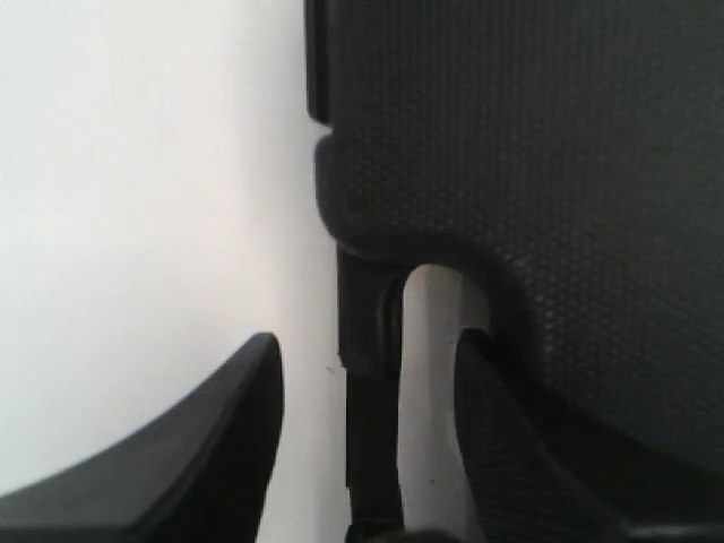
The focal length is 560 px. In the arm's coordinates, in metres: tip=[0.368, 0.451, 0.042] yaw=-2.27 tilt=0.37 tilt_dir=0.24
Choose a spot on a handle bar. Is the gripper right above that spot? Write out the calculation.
Handle bar: pixel (368, 442)
Spot straight below the gripper: (387, 376)
Gap right in the picture ≈ -0.006 m
Gap up in the picture ≈ -0.022 m
Picture right, in the arm's axes = (cos(yaw), sin(yaw)) = (cos(-2.27), sin(-2.27)) = (-0.644, -0.765)
Picture up, in the arm's axes = (-sin(yaw), cos(yaw)) = (0.765, -0.644)
Move = gap right × picture right + gap up × picture up = -0.006 × (-0.644, -0.765) + (-0.022) × (0.765, -0.644) = (-0.013, 0.019) m
Target = tip + move = (0.368, 0.451) + (-0.013, 0.019) = (0.355, 0.470) m
Length of the move = √((-0.013)² + 0.019²) = 0.023 m
Lined up (within 0.02 m)? 0.023 ≥ 0.02, so no
